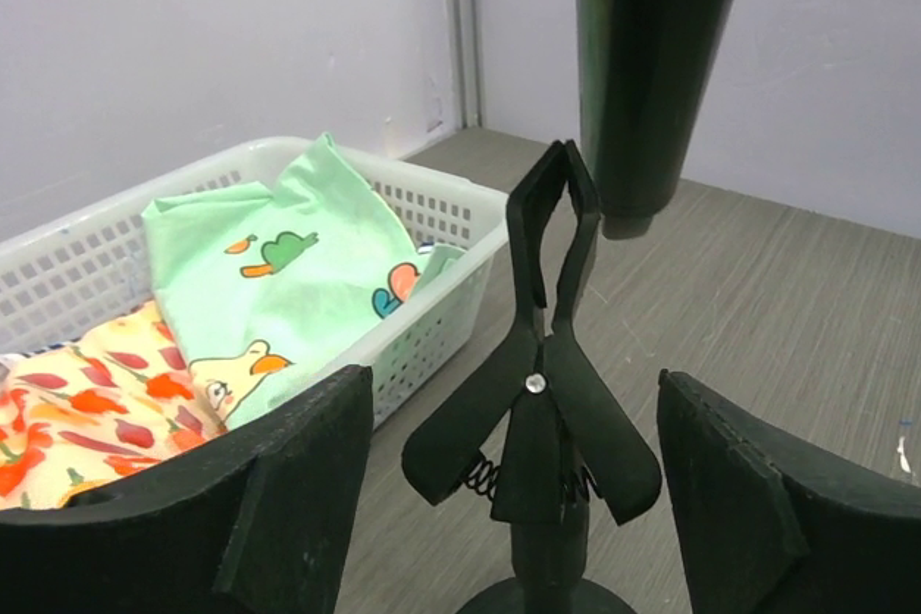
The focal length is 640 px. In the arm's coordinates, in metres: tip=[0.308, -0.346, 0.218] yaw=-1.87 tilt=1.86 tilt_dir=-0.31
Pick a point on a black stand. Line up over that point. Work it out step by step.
Black stand: pixel (554, 486)
Spot straight below the gripper: (515, 382)
Gap right in the picture: about 0.008 m
Gap up in the picture: about -0.031 m
Picture right, in the arm's axes = (cos(yaw), sin(yaw)) = (cos(-1.87), sin(-1.87)) = (-0.295, -0.956)
Picture up, in the arm's axes = (-sin(yaw), cos(yaw)) = (0.956, -0.295)
Move = gap right * picture right + gap up * picture up = 0.008 * (-0.295, -0.956) + (-0.031) * (0.956, -0.295) = (-0.032, 0.001) m
Target = tip + move = (0.308, -0.346) + (-0.032, 0.001) = (0.276, -0.345) m
Length of the move = sqrt((-0.032)^2 + 0.001^2) = 0.032 m
Lined up before the move (within 0.02 m)? 0.032 >= 0.02, so no
